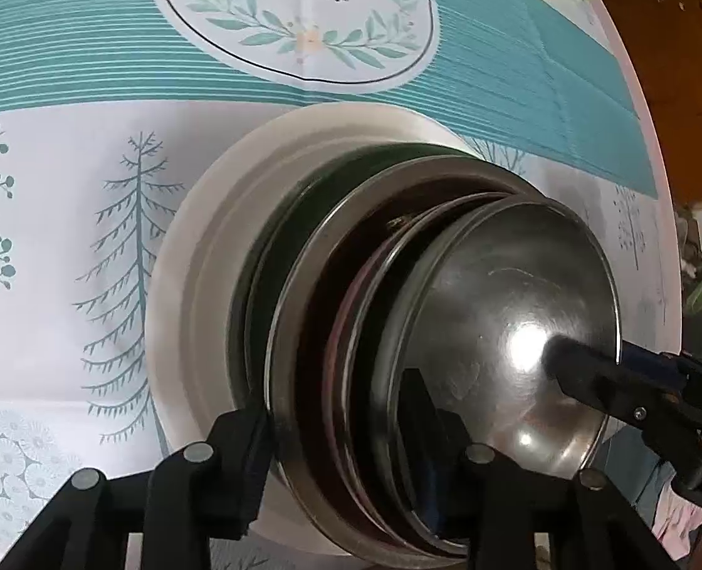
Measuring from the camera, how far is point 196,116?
6.17 inches

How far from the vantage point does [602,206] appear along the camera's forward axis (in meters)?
0.31

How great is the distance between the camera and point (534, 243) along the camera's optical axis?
0.12 meters

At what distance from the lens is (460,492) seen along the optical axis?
7.1cm

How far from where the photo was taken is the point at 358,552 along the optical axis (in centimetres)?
10.6

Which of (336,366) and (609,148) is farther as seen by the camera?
(609,148)

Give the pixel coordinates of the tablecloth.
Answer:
(23, 48)

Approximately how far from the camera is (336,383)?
9.8 centimetres

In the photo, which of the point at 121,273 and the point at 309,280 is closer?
the point at 309,280

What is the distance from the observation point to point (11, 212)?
0.12 m

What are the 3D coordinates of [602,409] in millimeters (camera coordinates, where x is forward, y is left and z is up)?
(121, -98, -48)

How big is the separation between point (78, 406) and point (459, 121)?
26.4 centimetres

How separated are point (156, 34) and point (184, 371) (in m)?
0.17

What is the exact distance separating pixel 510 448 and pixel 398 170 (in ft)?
0.38

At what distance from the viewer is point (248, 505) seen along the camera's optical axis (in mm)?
71

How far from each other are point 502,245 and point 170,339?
0.12 m

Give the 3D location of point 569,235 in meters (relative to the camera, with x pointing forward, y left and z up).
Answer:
(0.121, -0.078, 0.018)
